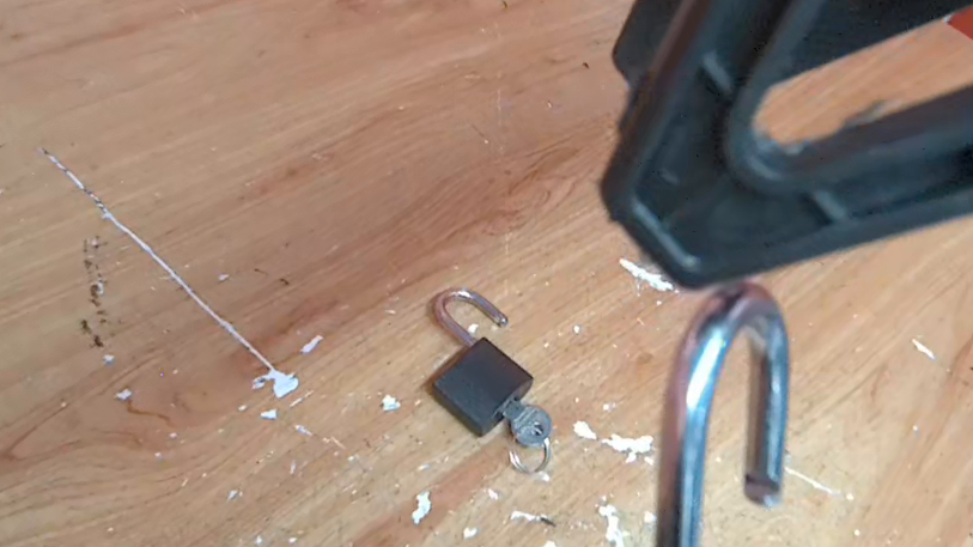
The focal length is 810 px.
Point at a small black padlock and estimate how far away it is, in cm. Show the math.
Location: (482, 383)
Edges: (440, 402), (522, 367)
Span in the image = sqrt((522 - 440)**2 + (402 - 367)**2) = 89 px
True span ~ 3.6 cm
Depth = focal length * true span / span in the image = 810 * 3.6 / 89 = 32.8 cm
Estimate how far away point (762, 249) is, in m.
0.079
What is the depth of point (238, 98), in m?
0.431
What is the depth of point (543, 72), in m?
0.491
